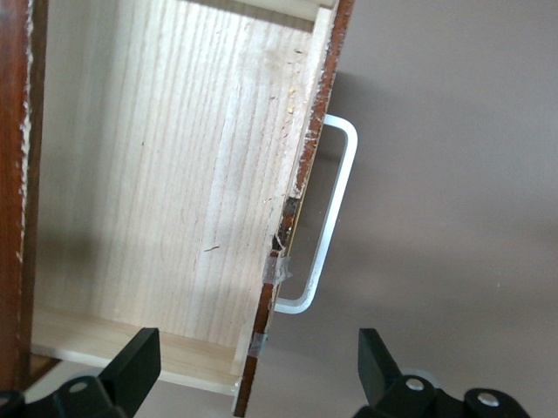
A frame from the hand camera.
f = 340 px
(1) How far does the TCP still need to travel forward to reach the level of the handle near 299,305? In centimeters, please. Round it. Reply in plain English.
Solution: The fingertips would draw even with the handle near 299,305 after a forward move of 12 centimeters.
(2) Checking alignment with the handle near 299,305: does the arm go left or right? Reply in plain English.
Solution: To line up with the handle near 299,305, the gripper must shift right.
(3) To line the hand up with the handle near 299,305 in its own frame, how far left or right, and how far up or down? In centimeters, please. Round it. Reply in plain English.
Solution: The in-plane displacement from the gripper axis to the handle near 299,305 amounts to 3 centimeters right and 3 centimeters down.
